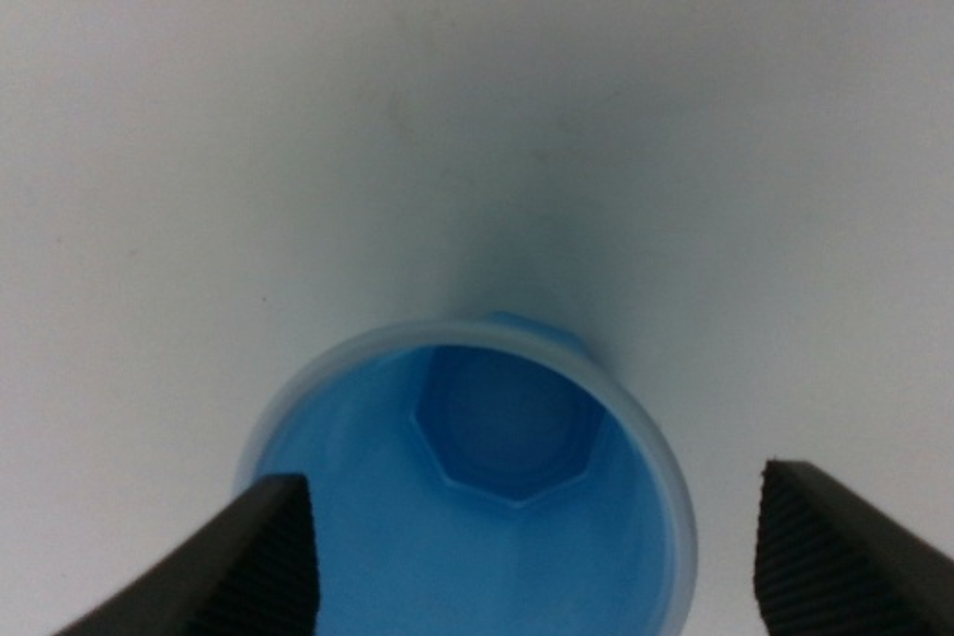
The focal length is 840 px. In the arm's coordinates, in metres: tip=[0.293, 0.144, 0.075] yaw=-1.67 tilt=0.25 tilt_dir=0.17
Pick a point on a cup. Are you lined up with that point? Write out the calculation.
Cup: at (467, 501)
Going straight down, the gripper lands at: (552, 445)
Gap right in the picture ≈ -0.019 m
Gap up in the picture ≈ -0.013 m
Picture right, in the arm's axes = (cos(yaw), sin(yaw)) = (cos(-1.67), sin(-1.67)) = (-0.099, -0.995)
Picture up, in the arm's axes = (-sin(yaw), cos(yaw)) = (0.995, -0.099)
Move = gap right · picture right + gap up · picture up = -0.019 · (-0.099, -0.995) + (-0.013) · (0.995, -0.099) = (-0.011, 0.020) m
Target = tip + move = (0.293, 0.144) + (-0.011, 0.020) = (0.282, 0.164) m
Length of the move = √((-0.011)² + 0.020²) = 0.023 m
Lined up (within 0.02 m)? 0.023 ≥ 0.02, so no
